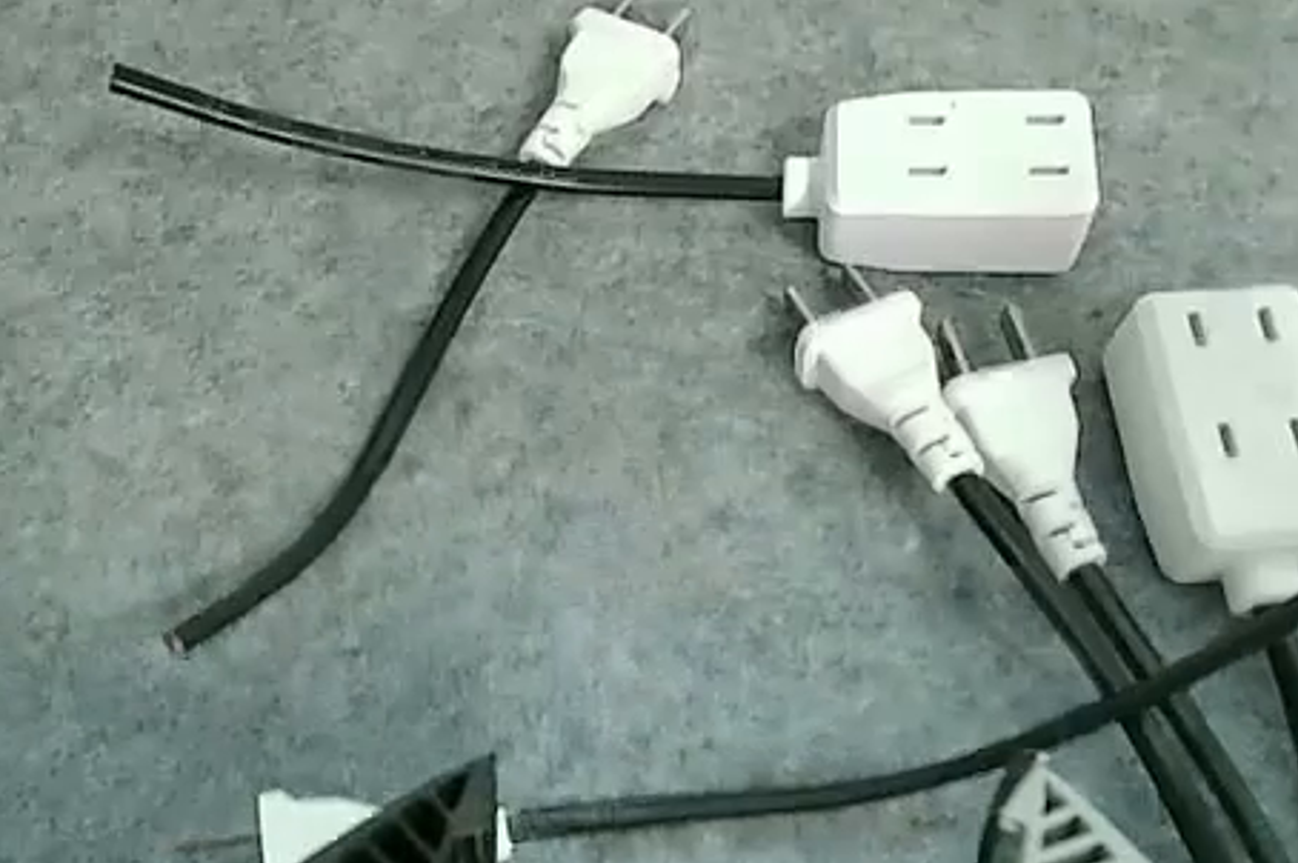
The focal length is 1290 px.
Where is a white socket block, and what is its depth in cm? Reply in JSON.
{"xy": [1236, 424], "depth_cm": 22.0}
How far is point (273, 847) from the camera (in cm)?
20.0
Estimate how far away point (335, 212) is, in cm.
26.1
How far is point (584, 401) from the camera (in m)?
0.24
